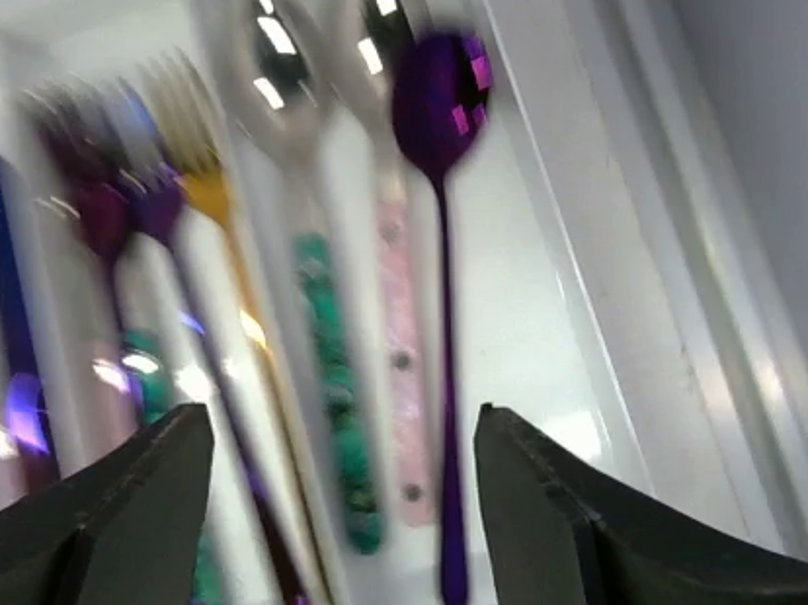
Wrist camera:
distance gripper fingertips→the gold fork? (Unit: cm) It's 20.2cm.
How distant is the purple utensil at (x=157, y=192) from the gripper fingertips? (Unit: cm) The purple utensil at (x=157, y=192) is 18.9cm away.
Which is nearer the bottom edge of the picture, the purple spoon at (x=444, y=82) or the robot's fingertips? The robot's fingertips are closer to the bottom edge than the purple spoon at (x=444, y=82).
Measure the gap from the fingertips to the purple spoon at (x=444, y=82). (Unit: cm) The gap is 17.9cm.
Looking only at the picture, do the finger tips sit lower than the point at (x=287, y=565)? No.
